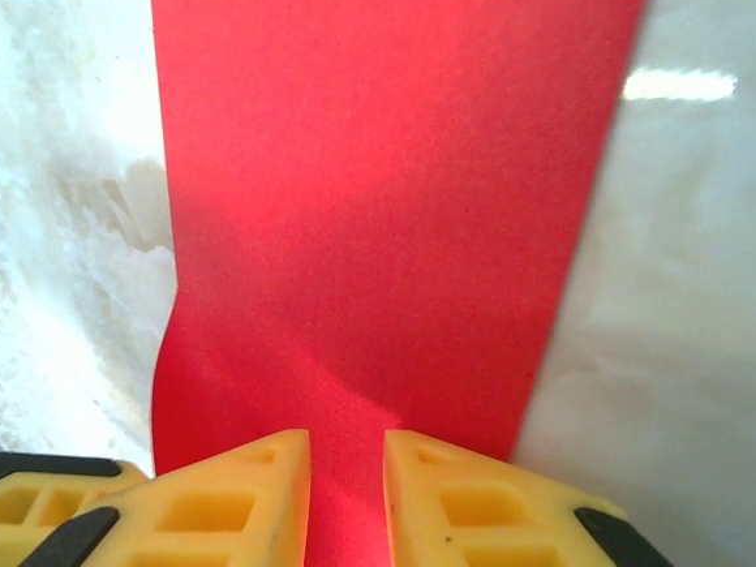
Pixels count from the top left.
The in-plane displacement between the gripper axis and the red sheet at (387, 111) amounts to 6 mm to the right and 59 mm up.
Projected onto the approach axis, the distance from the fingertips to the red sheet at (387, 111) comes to 12 mm.
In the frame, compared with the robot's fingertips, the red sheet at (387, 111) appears higher.
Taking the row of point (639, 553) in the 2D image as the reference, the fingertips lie above it.
